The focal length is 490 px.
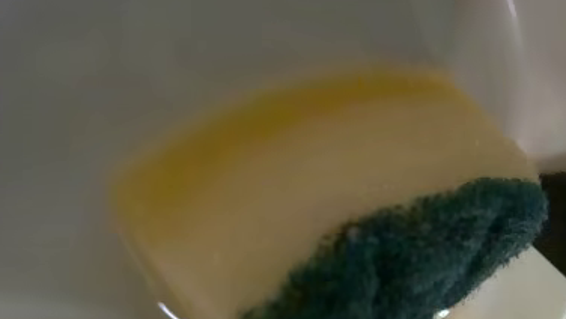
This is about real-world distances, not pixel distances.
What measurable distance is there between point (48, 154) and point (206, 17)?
27mm

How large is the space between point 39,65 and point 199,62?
20 millimetres

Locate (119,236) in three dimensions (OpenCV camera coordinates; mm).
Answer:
(-23, 11, 75)

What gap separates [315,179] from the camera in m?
0.077

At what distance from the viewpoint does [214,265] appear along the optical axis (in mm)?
74

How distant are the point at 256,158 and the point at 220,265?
1.7 centimetres

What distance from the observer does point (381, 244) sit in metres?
0.070

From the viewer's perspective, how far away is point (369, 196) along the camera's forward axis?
7.4 centimetres

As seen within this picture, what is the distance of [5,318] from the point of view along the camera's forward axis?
0.233 feet

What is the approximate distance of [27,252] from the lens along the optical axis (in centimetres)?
7.0

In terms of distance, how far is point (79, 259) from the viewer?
0.242 ft

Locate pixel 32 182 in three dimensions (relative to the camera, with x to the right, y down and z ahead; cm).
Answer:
(-3.2, 0.3, 6.8)

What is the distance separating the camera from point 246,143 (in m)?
0.079

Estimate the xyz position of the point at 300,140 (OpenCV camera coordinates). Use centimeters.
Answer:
(0.3, -0.3, 8.0)

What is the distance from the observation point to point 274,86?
3.18 inches
